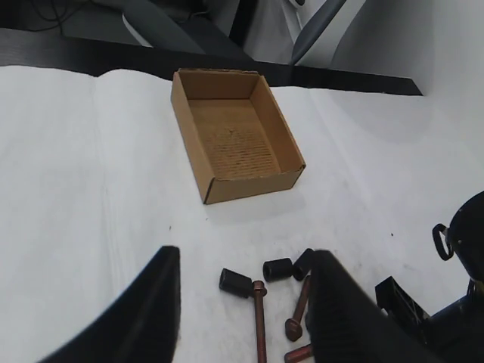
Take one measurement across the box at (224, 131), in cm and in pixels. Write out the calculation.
Actual span ≈ 12.6 cm
Opposite edges: (184, 144), (282, 113)
Span in the image = sqrt((282 - 184)^2 + (144 - 113)^2) = 103 px
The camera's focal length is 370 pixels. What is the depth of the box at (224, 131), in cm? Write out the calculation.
Distance from the camera = focal length * actual span / span in the image = 370 * 12.6 / 103 = 45.3 cm
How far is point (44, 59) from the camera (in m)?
0.438
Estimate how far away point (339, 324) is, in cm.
8.8
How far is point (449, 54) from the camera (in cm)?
71.9
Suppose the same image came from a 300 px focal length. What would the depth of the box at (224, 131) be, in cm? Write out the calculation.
Distance from the camera = focal length * actual span / span in the image = 300 * 12.6 / 103 = 36.7 cm
